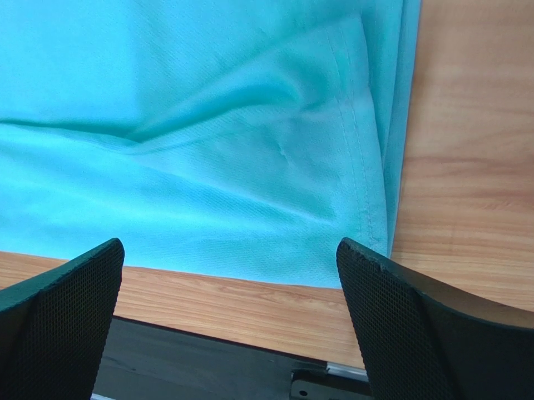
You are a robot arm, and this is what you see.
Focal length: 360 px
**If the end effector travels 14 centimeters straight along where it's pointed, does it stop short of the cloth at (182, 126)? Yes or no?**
No.

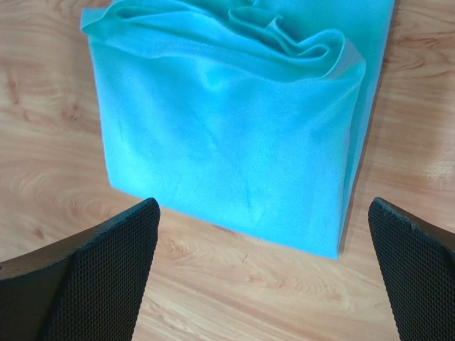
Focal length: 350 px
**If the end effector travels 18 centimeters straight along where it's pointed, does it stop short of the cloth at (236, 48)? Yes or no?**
No.

